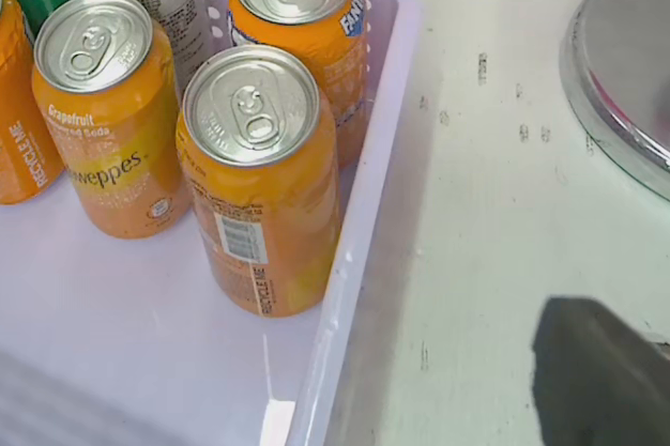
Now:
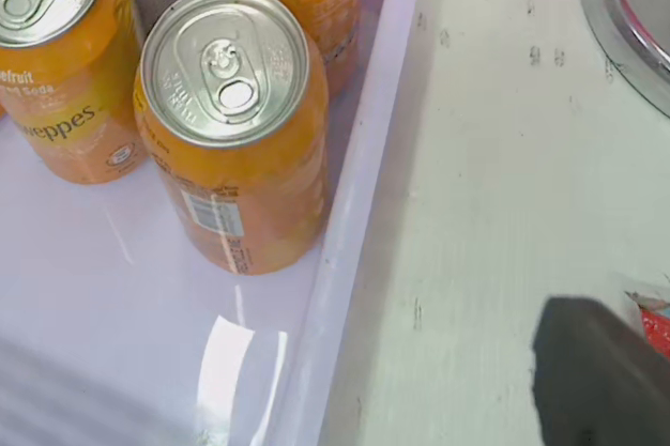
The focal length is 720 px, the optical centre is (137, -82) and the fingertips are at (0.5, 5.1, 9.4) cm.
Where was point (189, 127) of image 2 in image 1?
[222, 153]
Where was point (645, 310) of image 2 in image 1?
[637, 332]
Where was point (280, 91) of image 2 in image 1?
[296, 126]
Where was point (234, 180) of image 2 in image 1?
[260, 199]
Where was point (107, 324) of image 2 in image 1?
[145, 364]
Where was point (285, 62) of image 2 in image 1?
[300, 105]
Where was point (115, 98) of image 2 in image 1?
[156, 149]
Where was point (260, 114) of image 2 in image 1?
[280, 143]
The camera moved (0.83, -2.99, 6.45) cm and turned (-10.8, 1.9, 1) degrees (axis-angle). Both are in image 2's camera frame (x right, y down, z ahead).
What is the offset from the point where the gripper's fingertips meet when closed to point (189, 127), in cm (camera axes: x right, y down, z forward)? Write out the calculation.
Same point in image 1: (222, 153)
Lens distortion: small
Without the rotation = (222, 153) rotated by (10.8, -1.9, -1) degrees = (198, 8)
Shift in y = 8 − 127 = -119 px
Pixels from centre = 8 − (-82) = 90 px
Depth = (focal length × move down − pixels from centre × move ahead) ÷ shift = (720 × (-2.99) − 90 × 6.45) ÷ (-119) = (-2152.8 − 580.5) ÷ (-119) = -2733.3 ÷ (-119) = 23.0 cm
Right of the camera ≈ 1.6 cm
Down from the camera ≈ 6.2 cm
Offset = (right, down, depth) − fingertips = (1.6, 6.2, 23.0) − (0.5, 5.1, 9.4) = (1.1, 1.1, 13.6) cm
Between the fingers? no
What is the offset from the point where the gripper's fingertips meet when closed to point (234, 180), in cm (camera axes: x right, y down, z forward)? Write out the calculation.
Same point in image 1: (260, 199)
Lens distortion: small
Without the rotation = (260, 199) rotated by (10.8, -1.9, -1) degrees = (233, 49)
Shift in y = 49 − 180 = -131 px
Pixels from centre = 49 − (-82) = 131 px
Depth = (focal length × move down − pixels from centre × move ahead) ÷ shift = (720 × (-2.99) − 131 × 6.45) ÷ (-131) = (-2152.8 − 844.95) ÷ (-131) = -2997.75 ÷ (-131) = 22.9 cm
Right of the camera ≈ 3.0 cm
Down from the camera ≈ 7.8 cm
Offset = (right, down, depth) − fingertips = (3.0, 7.8, 22.9) − (0.5, 5.1, 9.4) = (2.5, 2.7, 13.5) cm
Between the fingers? no
